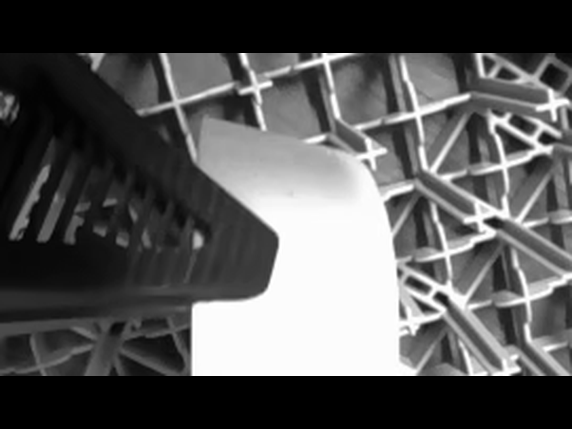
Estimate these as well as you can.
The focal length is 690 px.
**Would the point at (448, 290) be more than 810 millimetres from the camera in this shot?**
No.

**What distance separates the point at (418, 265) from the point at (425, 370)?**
64 millimetres.

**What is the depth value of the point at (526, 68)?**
357 millimetres.

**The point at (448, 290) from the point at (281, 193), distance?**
234 millimetres.

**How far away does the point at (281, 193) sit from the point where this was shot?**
166 millimetres.

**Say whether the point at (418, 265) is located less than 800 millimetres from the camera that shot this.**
Yes.

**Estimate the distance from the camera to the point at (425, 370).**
393 millimetres.

